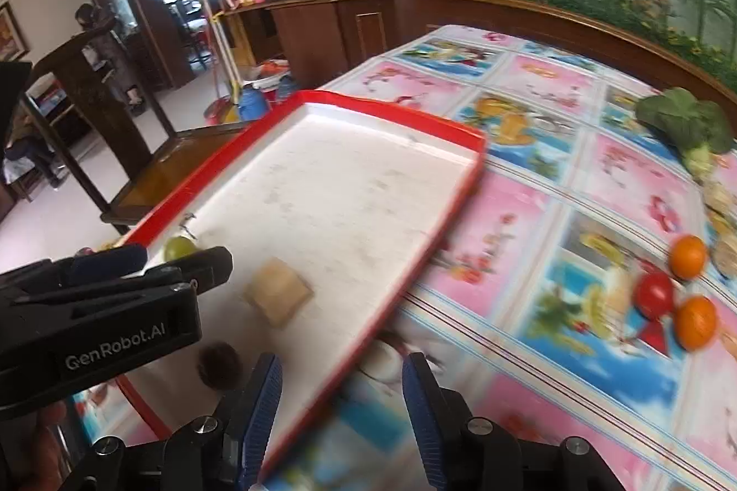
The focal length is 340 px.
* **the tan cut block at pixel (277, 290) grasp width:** 0.033 m
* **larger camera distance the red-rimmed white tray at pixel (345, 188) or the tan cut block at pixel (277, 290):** the red-rimmed white tray
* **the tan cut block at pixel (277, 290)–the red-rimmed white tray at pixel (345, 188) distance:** 0.109 m
